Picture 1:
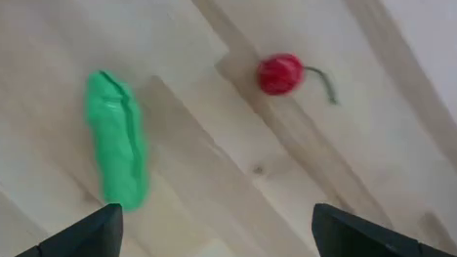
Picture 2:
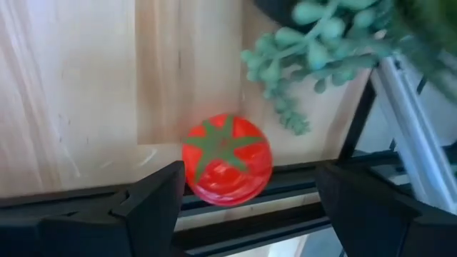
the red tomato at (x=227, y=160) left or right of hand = left
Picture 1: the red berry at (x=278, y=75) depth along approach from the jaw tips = 10 centimetres
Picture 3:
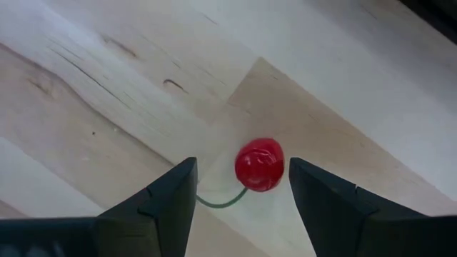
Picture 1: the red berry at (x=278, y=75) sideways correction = 4 centimetres to the right
